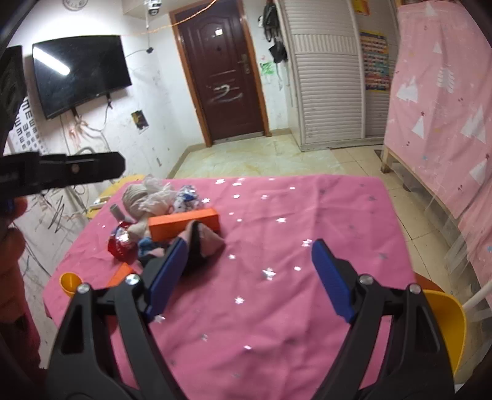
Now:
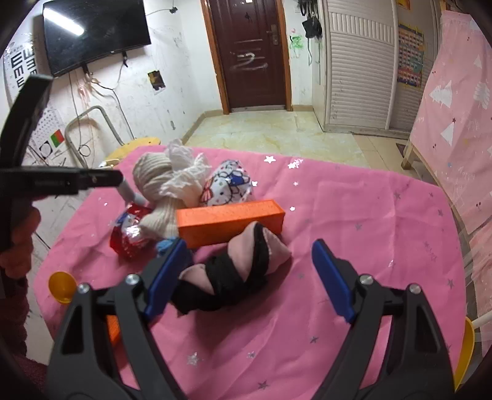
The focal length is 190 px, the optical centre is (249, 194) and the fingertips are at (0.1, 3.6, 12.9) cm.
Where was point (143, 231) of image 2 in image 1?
[130, 236]
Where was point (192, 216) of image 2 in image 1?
[157, 220]
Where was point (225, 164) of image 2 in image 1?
[183, 188]
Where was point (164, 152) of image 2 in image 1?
[142, 183]
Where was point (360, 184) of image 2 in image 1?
[288, 188]
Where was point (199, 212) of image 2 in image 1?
[162, 217]
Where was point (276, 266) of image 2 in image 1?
[212, 250]
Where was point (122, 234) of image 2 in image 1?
[116, 240]
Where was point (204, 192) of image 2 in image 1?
[169, 208]
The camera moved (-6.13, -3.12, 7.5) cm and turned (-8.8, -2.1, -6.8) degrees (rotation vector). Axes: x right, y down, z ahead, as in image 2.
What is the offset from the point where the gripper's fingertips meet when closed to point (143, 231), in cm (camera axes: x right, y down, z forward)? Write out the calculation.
In image 1: (130, 236)
Lens distortion: significant, but it mostly cancels in the depth
With the camera's turn undone = (130, 236) rotated by (8.8, 2.1, 6.8) degrees = (139, 192)
Shift in y = 192 − 231 = -39 px
Pixels from centre = 192 − 194 = -2 px
Depth = (focal length × move down − pixels from centre × move ahead) / shift = (190 × (-3.12) − (-2) × 7.5) / (-39) = (-592.8 − (-15)) / (-39) = -577.8 / (-39) = 14.8 cm
Right of the camera ≈ -9.4 cm
Down from the camera ≈ 3.4 cm
Offset = (right, down, depth) − fingertips = (-9.4, 3.4, 14.8) − (0.1, 3.6, 12.9) = (-9.5, -0.2, 1.9) cm
Between the fingers? no
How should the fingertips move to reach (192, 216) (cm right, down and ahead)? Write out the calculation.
In image 1: (157, 220)
Lens distortion: small
With the camera's turn undone = (157, 220) rotated by (8.8, 2.1, 6.8) degrees = (165, 180)
Shift in y = 180 − 216 = -36 px
Pixels from centre = 180 − 194 = -14 px
Depth = (focal length × move down − pixels from centre × move ahead) / shift = (190 × (-3.12) − (-14) × 7.5) / (-36) = (-592.8 − (-105)) / (-36) = -487.8 / (-36) = 13.6 cm
Right of the camera ≈ -4.2 cm
Down from the camera ≈ 1.7 cm
Offset = (right, down, depth) − fingertips = (-4.2, 1.7, 13.6) − (0.1, 3.6, 12.9) = (-4.3, -1.9, 0.7) cm
Between the fingers? maybe
